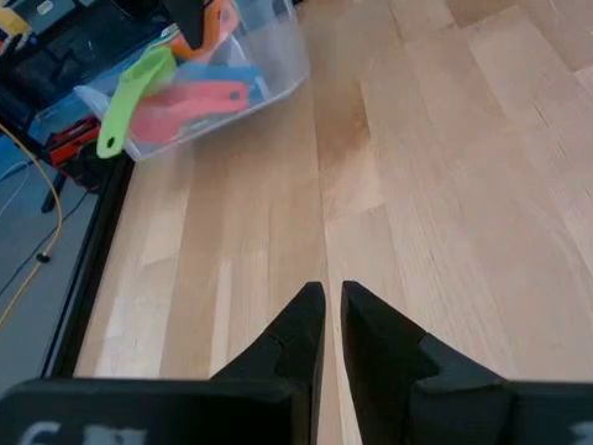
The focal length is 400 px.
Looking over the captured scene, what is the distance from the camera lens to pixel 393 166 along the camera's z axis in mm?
299

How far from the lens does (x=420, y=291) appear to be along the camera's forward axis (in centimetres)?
23.7

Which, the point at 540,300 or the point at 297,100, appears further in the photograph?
the point at 297,100

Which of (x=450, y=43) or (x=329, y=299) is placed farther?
(x=450, y=43)

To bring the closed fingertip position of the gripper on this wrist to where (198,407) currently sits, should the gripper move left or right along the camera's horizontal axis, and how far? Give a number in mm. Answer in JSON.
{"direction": "left", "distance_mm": 18}

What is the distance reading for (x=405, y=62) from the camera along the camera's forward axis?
35.8 centimetres

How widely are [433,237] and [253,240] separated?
0.463 feet

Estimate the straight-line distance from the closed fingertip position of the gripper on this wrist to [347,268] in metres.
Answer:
0.162

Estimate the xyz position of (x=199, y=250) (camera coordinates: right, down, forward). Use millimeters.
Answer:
(-85, 24, 351)

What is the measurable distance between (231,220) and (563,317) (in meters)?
0.249

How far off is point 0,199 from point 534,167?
13.304ft

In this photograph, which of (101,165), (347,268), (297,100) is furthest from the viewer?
(101,165)

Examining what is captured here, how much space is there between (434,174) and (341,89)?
0.485 ft

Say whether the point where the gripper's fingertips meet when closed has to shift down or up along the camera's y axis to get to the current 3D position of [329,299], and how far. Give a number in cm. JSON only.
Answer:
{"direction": "down", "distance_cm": 3.0}

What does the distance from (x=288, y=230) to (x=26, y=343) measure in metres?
2.220

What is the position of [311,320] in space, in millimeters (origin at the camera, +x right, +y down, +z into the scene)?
(3, 20, 80)

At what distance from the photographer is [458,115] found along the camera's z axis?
0.296 m

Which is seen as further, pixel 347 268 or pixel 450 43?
pixel 450 43

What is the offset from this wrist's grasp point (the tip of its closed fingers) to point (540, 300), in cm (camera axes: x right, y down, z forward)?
(11.7, 2.0, 9.6)

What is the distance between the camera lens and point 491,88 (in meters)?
0.296

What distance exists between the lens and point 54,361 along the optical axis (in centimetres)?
33.7

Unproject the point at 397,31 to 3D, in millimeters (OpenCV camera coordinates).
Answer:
(97, -185, 389)

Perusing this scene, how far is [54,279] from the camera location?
217.3 cm

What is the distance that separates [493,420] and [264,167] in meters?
0.343

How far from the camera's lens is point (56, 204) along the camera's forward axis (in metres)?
2.710

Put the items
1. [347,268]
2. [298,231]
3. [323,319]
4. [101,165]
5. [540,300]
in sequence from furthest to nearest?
[101,165] > [298,231] > [347,268] > [540,300] > [323,319]

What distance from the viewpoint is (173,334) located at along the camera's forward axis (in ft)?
1.022
